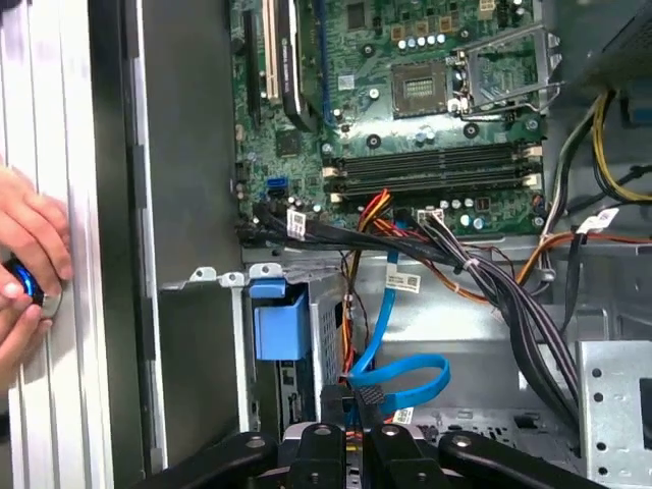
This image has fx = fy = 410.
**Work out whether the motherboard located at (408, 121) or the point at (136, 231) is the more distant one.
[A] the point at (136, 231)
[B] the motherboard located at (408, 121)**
B

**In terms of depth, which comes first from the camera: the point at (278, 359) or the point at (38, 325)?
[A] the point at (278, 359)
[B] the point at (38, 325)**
A

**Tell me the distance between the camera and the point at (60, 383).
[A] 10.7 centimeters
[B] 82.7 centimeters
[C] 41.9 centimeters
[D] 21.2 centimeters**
C

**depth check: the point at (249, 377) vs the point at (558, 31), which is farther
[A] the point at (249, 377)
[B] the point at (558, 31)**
B

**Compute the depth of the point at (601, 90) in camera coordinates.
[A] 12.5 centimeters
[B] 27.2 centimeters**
B

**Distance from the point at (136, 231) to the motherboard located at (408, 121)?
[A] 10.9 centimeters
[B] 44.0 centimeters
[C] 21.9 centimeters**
C

